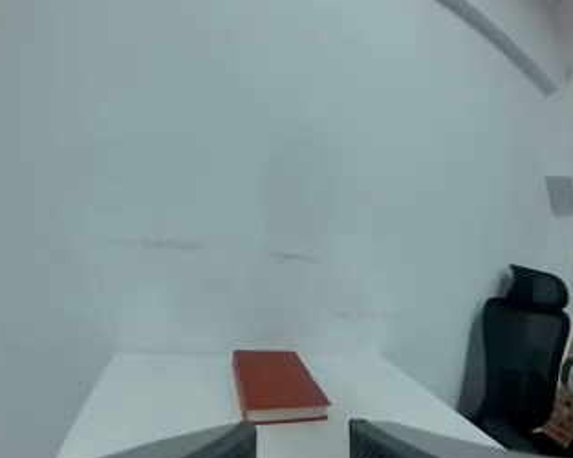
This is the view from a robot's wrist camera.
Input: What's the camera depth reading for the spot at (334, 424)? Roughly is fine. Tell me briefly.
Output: 0.43 meters or so.
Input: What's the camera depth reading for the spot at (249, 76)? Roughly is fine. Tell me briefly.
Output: 0.67 meters or so.
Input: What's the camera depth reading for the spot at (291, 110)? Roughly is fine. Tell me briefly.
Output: 0.70 meters or so.
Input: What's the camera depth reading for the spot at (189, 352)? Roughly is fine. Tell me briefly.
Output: 0.63 meters or so.
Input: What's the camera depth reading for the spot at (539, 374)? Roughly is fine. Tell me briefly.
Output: 0.77 meters or so.
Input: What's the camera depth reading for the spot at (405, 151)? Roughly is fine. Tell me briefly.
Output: 0.79 meters or so.
